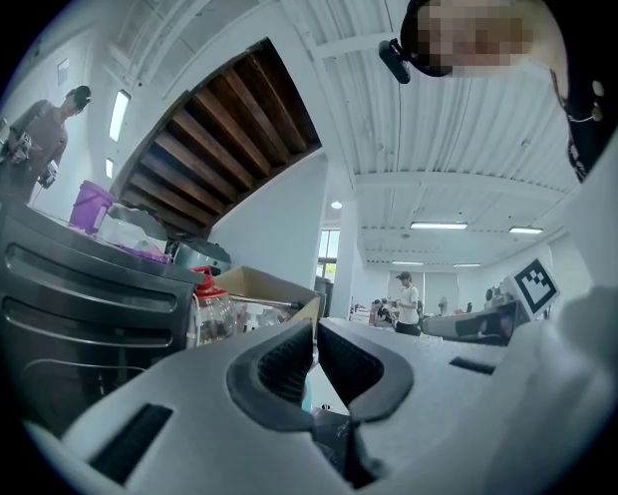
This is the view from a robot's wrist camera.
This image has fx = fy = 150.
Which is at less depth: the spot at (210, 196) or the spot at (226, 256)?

The spot at (226, 256).

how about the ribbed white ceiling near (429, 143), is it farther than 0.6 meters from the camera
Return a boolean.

True

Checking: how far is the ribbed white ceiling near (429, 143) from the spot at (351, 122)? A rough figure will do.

Approximately 0.9 meters.

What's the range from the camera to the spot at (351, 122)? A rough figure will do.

Approximately 1.3 meters.

